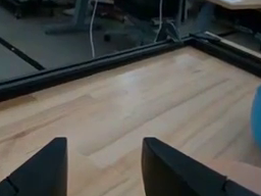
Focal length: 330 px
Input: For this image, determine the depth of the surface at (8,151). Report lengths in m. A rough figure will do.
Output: 0.32
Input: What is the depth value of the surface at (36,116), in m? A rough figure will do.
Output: 0.38
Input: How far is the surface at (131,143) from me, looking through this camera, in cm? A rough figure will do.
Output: 40
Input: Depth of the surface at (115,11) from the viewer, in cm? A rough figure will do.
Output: 353
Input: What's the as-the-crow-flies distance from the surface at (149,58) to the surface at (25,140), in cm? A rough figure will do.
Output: 37
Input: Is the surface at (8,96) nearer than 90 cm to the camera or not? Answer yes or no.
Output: Yes
